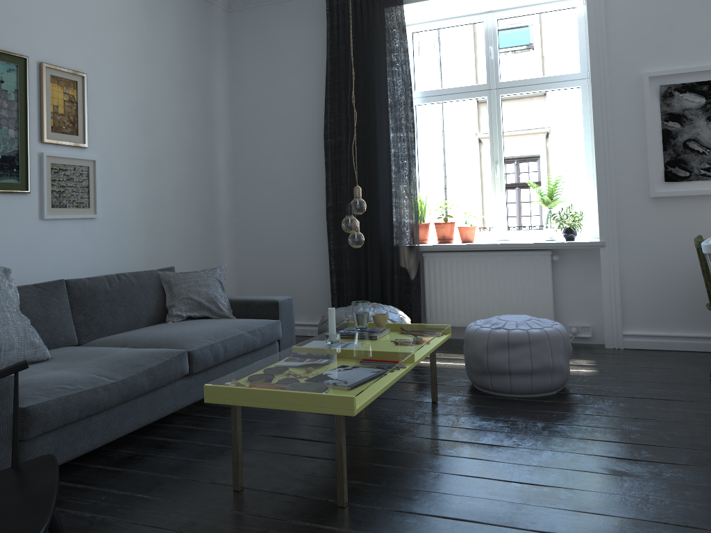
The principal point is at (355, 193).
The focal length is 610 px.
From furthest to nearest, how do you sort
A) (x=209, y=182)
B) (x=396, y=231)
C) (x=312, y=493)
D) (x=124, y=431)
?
(x=209, y=182) > (x=396, y=231) > (x=124, y=431) > (x=312, y=493)

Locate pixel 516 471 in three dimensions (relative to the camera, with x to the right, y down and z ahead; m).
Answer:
(0.62, 1.07, 2.35)

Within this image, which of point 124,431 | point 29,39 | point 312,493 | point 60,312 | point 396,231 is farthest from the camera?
point 396,231

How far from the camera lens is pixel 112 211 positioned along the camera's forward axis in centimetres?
424

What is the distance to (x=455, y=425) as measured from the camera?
9.49 ft

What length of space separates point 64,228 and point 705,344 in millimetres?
4311

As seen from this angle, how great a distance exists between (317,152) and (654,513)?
3.86m

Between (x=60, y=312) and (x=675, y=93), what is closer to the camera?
(x=60, y=312)

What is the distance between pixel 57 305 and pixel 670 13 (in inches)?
173

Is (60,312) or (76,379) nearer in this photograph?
(76,379)

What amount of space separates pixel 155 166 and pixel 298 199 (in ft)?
4.23

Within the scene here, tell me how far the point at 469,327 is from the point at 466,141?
7.11 ft

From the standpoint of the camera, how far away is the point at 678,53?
4307mm

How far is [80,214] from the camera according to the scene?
397cm

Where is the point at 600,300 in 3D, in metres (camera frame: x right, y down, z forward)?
(1.83, 0.79, 4.56)

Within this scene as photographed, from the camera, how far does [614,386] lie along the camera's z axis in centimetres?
343

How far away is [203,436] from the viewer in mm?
2866

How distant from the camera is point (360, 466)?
2450 millimetres

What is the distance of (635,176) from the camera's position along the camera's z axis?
4388 mm

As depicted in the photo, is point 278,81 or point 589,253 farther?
point 278,81

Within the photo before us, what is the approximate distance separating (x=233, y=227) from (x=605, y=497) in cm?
410

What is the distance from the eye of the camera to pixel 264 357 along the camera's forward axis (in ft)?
12.5

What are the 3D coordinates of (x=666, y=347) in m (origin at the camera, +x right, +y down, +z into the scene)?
(2.17, 1.07, 4.26)
